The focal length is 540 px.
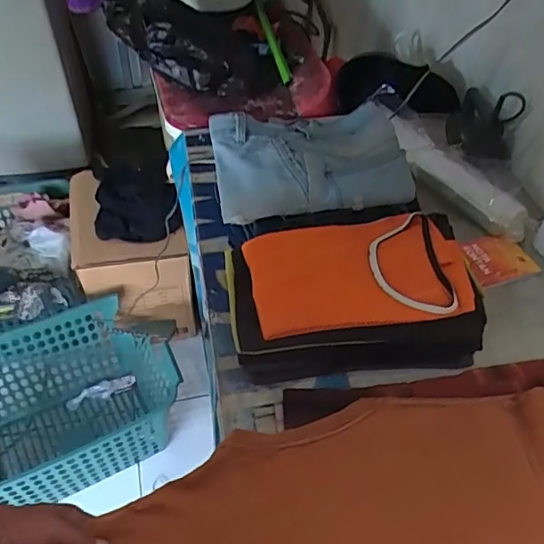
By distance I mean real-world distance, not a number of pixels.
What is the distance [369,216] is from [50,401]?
3.800 feet

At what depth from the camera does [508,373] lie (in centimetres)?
74.3

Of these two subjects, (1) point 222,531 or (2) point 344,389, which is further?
(2) point 344,389

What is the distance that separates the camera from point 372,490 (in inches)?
24.68

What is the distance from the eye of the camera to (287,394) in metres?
0.694

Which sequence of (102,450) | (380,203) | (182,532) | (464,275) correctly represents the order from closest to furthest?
(182,532) → (464,275) → (380,203) → (102,450)

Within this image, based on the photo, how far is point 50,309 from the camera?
1475 millimetres

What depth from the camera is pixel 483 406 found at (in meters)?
0.693

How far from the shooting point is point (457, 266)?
2.442 ft

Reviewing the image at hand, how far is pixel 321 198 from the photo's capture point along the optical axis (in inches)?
31.31

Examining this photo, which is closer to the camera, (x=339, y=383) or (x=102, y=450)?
(x=339, y=383)

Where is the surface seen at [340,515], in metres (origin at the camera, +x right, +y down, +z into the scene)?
(0.081, 0.287, 0.609)

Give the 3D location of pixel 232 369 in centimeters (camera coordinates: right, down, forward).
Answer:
(-5.4, 13.8, 75.3)

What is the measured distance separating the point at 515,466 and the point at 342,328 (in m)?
0.278

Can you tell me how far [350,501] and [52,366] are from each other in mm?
1172

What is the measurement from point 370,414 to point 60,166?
1.842 meters

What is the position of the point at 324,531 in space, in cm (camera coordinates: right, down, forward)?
(6.1, 30.1, 59.9)

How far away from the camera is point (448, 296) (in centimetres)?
70.9

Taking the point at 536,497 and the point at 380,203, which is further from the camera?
the point at 380,203

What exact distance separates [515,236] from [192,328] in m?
1.116

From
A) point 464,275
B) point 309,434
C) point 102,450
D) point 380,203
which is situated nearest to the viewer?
point 309,434

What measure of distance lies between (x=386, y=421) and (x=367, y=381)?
0.246ft

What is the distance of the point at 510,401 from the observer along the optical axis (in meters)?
0.698
